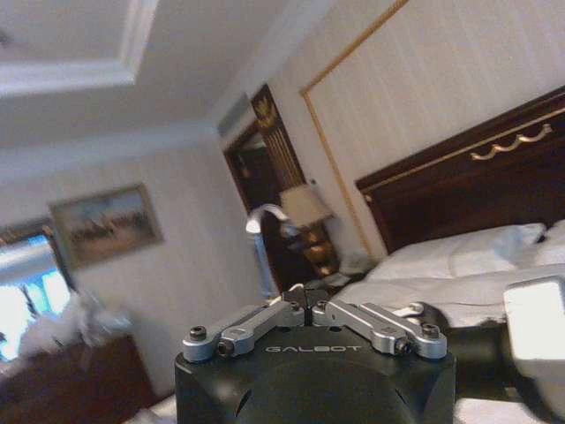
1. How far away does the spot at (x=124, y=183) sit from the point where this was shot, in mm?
3351
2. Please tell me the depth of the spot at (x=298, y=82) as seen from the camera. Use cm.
267.1
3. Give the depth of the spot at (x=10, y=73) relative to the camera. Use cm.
215.5
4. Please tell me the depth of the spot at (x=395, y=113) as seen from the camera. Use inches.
82.8
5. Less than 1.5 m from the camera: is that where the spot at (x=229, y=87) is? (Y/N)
N
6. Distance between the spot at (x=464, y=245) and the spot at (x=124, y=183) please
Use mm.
2969
